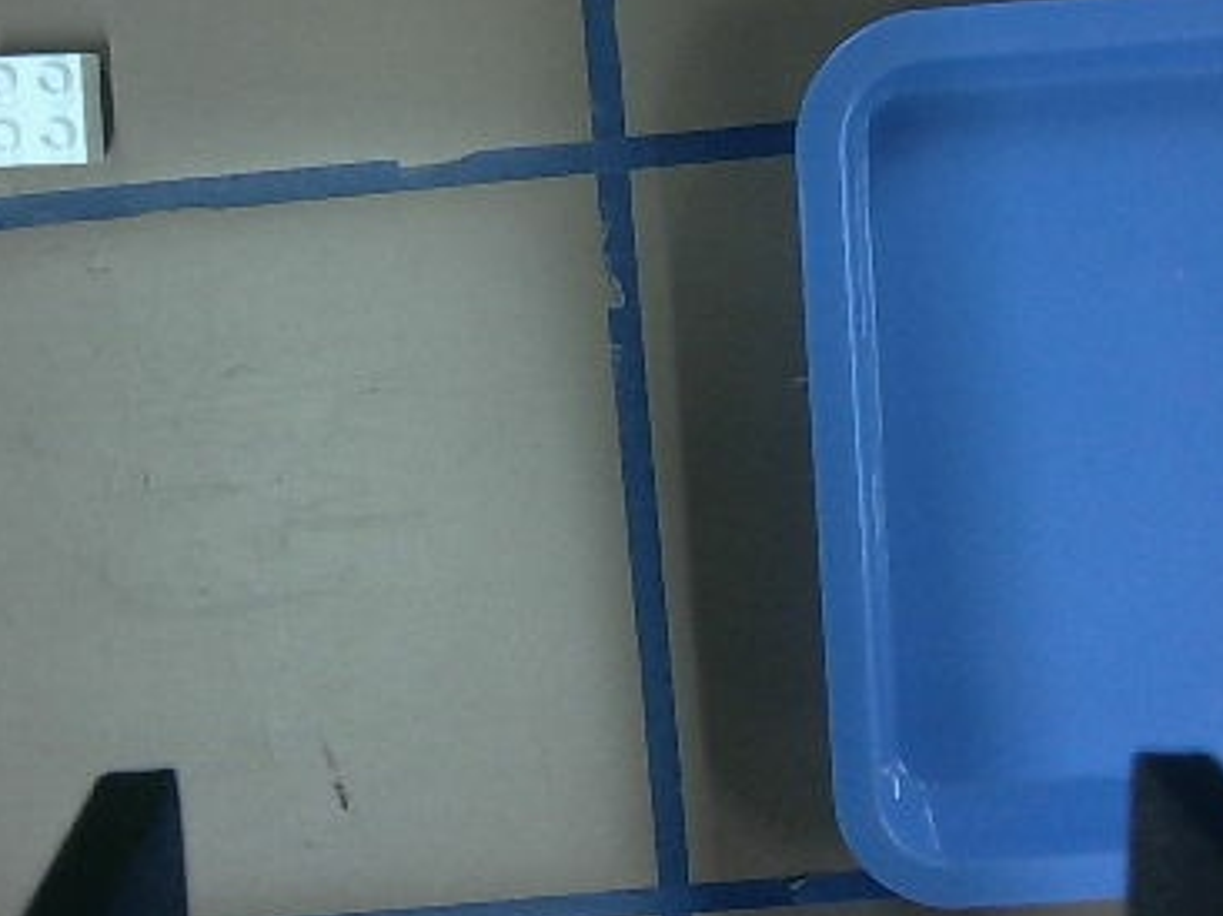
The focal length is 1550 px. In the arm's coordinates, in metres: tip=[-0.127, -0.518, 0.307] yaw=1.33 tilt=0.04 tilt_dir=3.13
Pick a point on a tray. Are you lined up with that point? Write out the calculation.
Tray: pixel (1194, 282)
Spot straight below the gripper: (582, 350)
Error right in the picture ≈ 0.183 m
Error up in the picture ≈ 0.018 m
Picture right, in the arm's axes = (cos(yaw), sin(yaw)) = (cos(1.33), sin(1.33)) = (0.238, 0.971)
Picture up, in the arm's axes = (-sin(yaw), cos(yaw)) = (-0.971, 0.238)
Move = error right × picture right + error up × picture up = 0.183 × (0.238, 0.971) + 0.018 × (-0.971, 0.238) = (0.026, 0.182) m
New position = tip + move = (-0.127, -0.518) + (0.026, 0.182) = (-0.101, -0.336) m
Length of the move = √(0.026² + 0.182²) = 0.184 m
Lined up (within 0.02 m)? 0.184 ≥ 0.02, so no
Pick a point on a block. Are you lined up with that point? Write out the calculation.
Block: pixel (35, 101)
Spot straight below the gripper: (582, 350)
Error right in the picture ≈ -0.157 m
Error up in the picture ≈ 0.079 m
Picture right, in the arm's axes = (cos(yaw), sin(yaw)) = (cos(1.33), sin(1.33)) = (0.238, 0.971)
Picture up, in the arm's axes = (-sin(yaw), cos(yaw)) = (-0.971, 0.238)
Move = error right × picture right + error up × picture up = -0.157 × (0.238, 0.971) + 0.079 × (-0.971, 0.238) = (-0.114, -0.134) m
New position = tip + move = (-0.127, -0.518) + (-0.114, -0.134) = (-0.241, -0.652) m
Length of the move = √((-0.114)² + (-0.134)²) = 0.176 m
Lined up (within 0.02 m)? 0.176 ≥ 0.02, so no
